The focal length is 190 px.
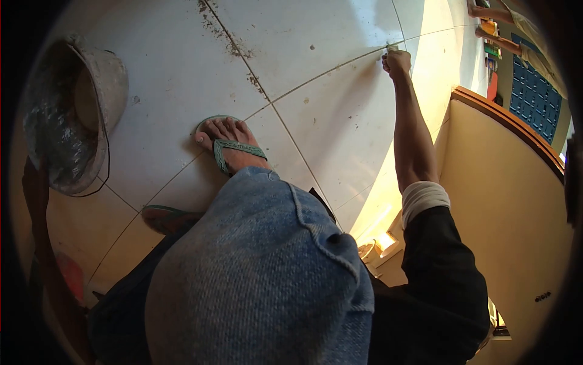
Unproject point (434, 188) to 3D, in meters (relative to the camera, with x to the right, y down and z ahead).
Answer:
(0.213, 0.011, 0.227)

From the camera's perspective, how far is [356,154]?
1.997ft

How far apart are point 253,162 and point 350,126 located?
309 mm

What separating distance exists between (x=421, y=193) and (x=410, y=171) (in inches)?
2.73

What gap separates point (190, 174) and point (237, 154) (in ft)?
0.496

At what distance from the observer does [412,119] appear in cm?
29.9

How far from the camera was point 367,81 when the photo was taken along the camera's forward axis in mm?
462

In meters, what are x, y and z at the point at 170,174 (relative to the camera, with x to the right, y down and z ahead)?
(-0.319, -0.016, 0.405)

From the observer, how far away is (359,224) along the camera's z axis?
903mm

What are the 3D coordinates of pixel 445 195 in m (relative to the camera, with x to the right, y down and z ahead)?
(0.229, 0.022, 0.216)

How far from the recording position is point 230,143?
0.378m

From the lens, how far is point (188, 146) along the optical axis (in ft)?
1.275

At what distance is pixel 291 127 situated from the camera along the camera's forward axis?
1.532 feet

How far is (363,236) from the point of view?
1.005 m

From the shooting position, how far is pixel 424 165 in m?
0.273
